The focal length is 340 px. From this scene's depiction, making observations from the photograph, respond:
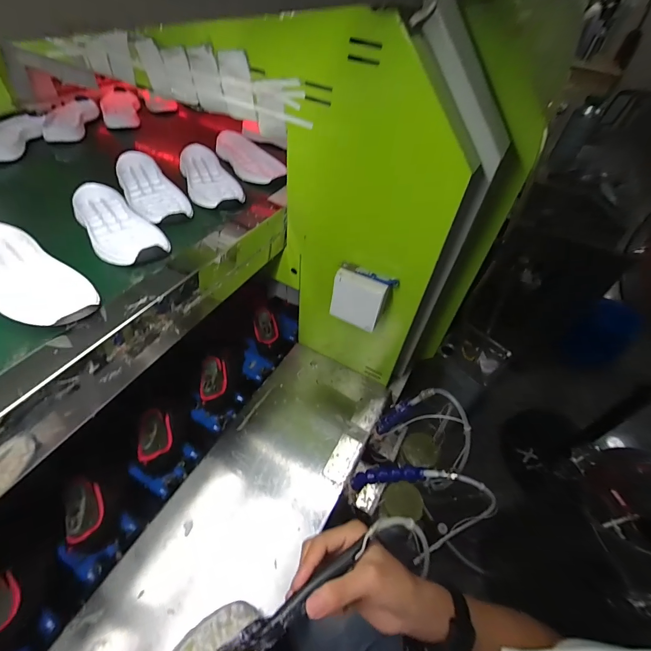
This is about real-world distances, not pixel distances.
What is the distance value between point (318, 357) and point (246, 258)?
31.6cm

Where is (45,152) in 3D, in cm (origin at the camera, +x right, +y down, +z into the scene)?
(-56.9, -35.2, 69.2)

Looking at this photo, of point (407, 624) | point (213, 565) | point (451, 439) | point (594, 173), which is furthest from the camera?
point (594, 173)

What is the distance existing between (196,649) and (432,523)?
793mm

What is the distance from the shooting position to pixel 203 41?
0.455 m

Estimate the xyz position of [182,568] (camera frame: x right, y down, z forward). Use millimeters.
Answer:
(-212, 360, 503)

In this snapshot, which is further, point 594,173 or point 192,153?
point 594,173

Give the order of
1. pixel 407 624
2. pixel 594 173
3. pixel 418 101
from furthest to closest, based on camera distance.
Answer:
pixel 594 173
pixel 418 101
pixel 407 624

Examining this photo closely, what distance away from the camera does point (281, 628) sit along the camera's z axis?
29.0cm

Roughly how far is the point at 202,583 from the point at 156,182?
62.6 centimetres

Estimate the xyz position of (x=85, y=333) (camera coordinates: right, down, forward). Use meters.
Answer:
(-0.263, 0.009, 0.374)

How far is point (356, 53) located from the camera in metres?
0.379

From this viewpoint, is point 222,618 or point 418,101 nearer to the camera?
point 418,101

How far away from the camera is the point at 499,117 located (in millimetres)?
444

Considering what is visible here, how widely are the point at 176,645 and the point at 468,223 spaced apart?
691 millimetres

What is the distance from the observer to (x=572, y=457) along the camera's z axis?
779mm

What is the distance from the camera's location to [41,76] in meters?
0.790

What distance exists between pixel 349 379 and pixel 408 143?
1.608ft

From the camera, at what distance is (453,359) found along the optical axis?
1.246 metres

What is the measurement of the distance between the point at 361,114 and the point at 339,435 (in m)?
0.528

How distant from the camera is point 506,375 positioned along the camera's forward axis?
132.5 centimetres

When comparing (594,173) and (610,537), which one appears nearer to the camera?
(610,537)

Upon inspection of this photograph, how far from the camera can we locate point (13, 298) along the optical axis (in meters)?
0.361
